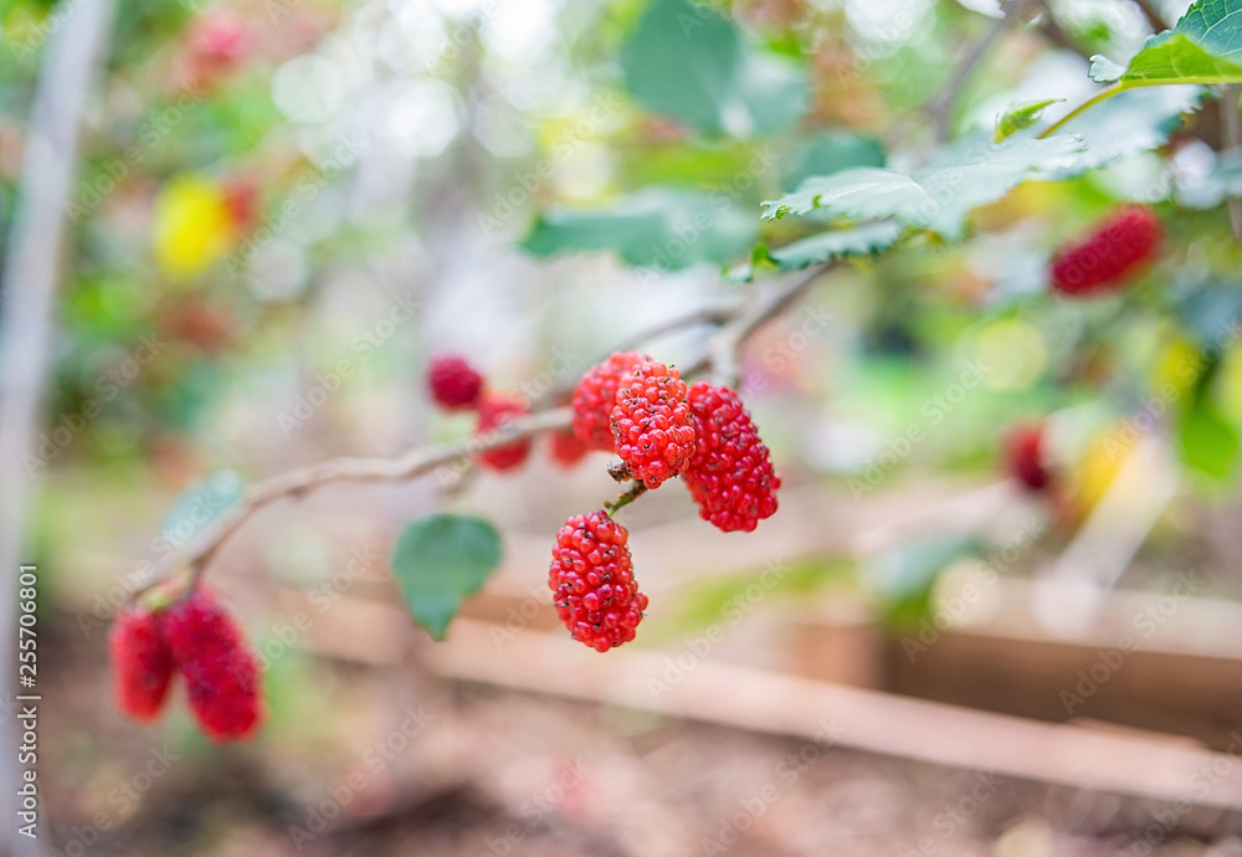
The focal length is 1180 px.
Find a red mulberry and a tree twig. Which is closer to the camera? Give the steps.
Red mulberry: pixel (729, 462), depth ≈ 16.3 cm
Tree twig: pixel (473, 447), depth ≈ 18.6 cm
Compare the depths: 16.3 < 18.6
Closer to the camera: red mulberry
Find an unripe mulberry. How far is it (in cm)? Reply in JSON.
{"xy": [214, 666], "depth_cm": 21.1}
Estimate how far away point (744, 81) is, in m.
0.278
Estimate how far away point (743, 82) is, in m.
0.277
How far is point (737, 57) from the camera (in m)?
0.275
